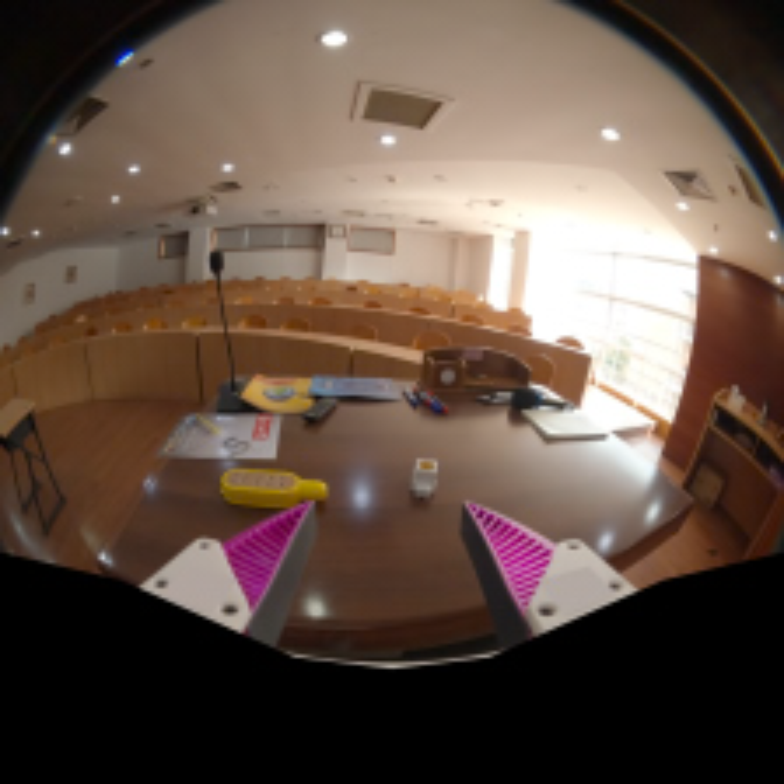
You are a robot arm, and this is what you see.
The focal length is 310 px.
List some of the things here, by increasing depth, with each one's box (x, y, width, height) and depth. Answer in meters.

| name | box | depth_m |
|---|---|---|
| yellow bottle | [220, 469, 109, 39] | 0.431 |
| small white box | [410, 458, 28, 39] | 0.534 |
| black gooseneck microphone | [210, 252, 42, 161] | 0.758 |
| black remote control | [301, 399, 35, 25] | 0.797 |
| white notebook | [522, 410, 87, 31] | 0.827 |
| blue booklet | [308, 374, 91, 25] | 0.989 |
| wooden desk organizer | [420, 346, 112, 46] | 1.016 |

